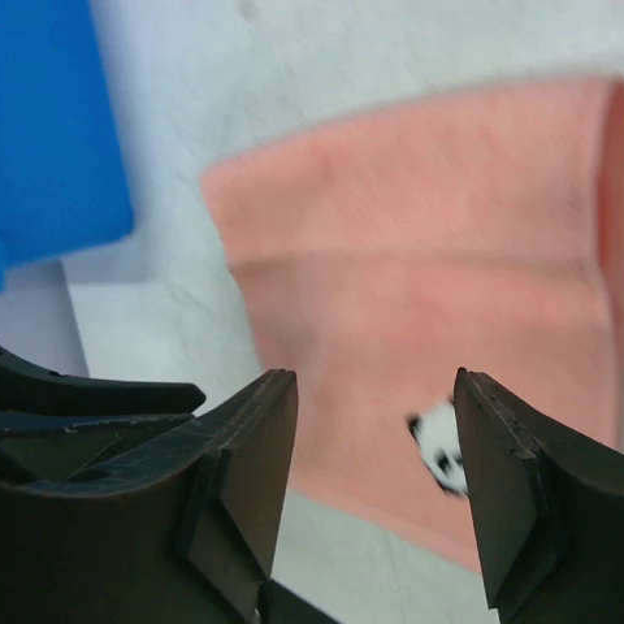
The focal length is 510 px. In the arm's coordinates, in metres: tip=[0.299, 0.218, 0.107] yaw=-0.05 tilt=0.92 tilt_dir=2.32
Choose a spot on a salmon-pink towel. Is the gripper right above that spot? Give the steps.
Salmon-pink towel: at (415, 241)
Where the gripper would land: (536, 305)
Offset right in the image: about -0.069 m
Offset up in the image: about 0.021 m
Image right, in the arm's axes = (cos(yaw), sin(yaw)) = (cos(-0.05), sin(-0.05)) = (0.999, -0.050)
Image up, in the arm's axes = (-sin(yaw), cos(yaw)) = (0.050, 0.999)
Move = offset right * image right + offset up * image up = -0.069 * (0.999, -0.050) + 0.021 * (0.050, 0.999) = (-0.068, 0.024) m
Goal = tip + move = (0.299, 0.218) + (-0.068, 0.024) = (0.231, 0.242) m
Distance to move = sqrt((-0.068)^2 + 0.024^2) = 0.072 m
Lined up (within 0.02 m)? 0.072 >= 0.02, so no
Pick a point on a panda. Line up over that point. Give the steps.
Panda: at (433, 428)
Where the gripper would land: (536, 305)
Offset right in the image: about -0.050 m
Offset up in the image: about -0.078 m
Image right, in the arm's axes = (cos(yaw), sin(yaw)) = (cos(-0.05), sin(-0.05)) = (0.999, -0.050)
Image up, in the arm's axes = (-sin(yaw), cos(yaw)) = (0.050, 0.999)
Move = offset right * image right + offset up * image up = -0.050 * (0.999, -0.050) + (-0.078) * (0.050, 0.999) = (-0.054, -0.075) m
Goal = tip + move = (0.299, 0.218) + (-0.054, -0.075) = (0.245, 0.143) m
Distance to move = sqrt((-0.054)^2 + (-0.075)^2) = 0.092 m
Lined up already (within 0.02 m)? 0.092 >= 0.02, so no
